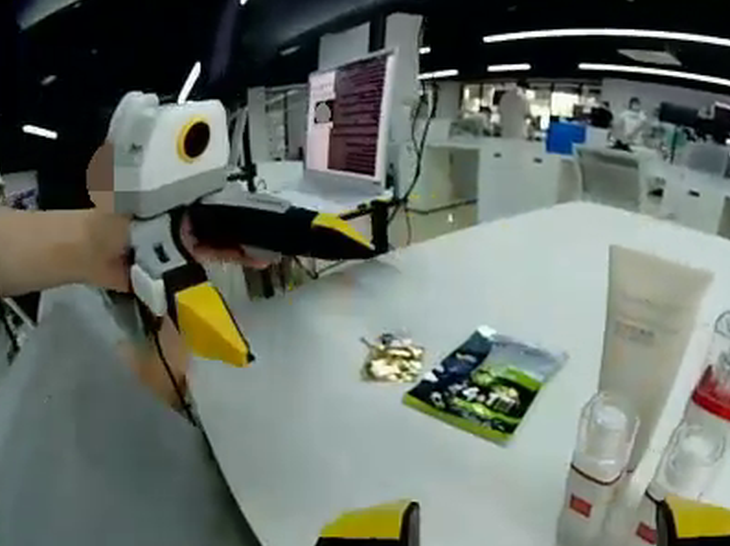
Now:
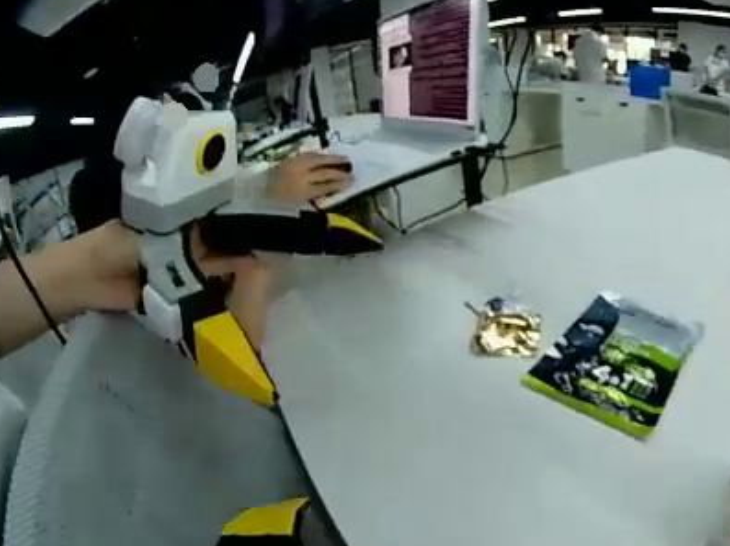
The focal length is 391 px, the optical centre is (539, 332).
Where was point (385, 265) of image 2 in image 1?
[297, 304]
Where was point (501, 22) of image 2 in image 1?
[433, 75]
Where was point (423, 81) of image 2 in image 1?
[341, 138]
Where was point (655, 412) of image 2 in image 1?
[514, 423]
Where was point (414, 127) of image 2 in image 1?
[330, 180]
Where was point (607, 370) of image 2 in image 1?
[476, 390]
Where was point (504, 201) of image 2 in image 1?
[405, 251]
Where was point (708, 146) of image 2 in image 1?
[616, 199]
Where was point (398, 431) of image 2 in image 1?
[297, 440]
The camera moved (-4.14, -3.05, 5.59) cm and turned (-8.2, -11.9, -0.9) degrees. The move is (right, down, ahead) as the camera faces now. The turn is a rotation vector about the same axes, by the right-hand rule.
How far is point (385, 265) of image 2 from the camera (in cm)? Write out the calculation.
Match in image 1: (297, 304)
Lens distortion: too large to triangulate
Estimated depth ≈ 51.2 cm
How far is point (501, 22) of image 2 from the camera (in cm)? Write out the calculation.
Match in image 1: (433, 75)
Lens distortion: too large to triangulate
Estimated depth ≈ 428.7 cm
